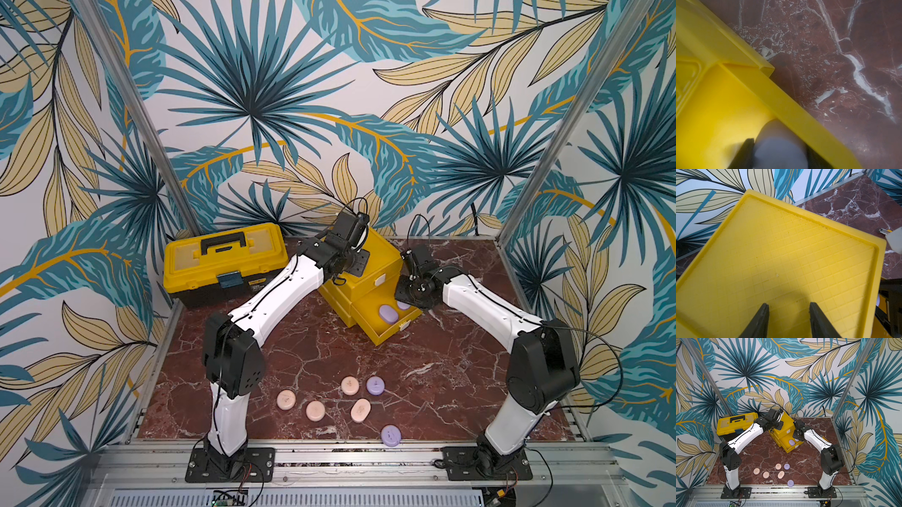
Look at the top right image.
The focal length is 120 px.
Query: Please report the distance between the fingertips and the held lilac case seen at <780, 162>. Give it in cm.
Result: 1.9 centimeters.
